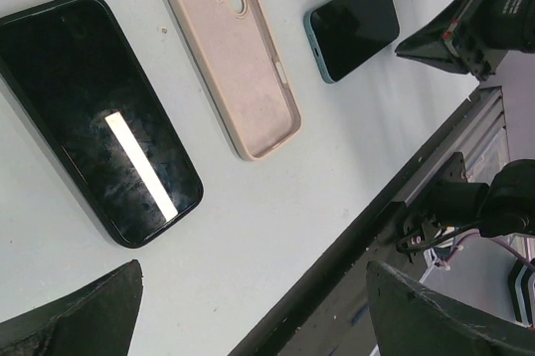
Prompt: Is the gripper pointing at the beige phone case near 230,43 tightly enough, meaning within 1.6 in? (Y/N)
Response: Y

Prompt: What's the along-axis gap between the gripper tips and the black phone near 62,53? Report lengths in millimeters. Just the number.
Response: 138

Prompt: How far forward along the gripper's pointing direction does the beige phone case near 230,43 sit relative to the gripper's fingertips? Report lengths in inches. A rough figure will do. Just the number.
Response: 9

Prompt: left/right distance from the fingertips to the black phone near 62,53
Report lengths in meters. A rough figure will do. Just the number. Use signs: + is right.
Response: -0.11

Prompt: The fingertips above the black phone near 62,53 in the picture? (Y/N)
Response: N

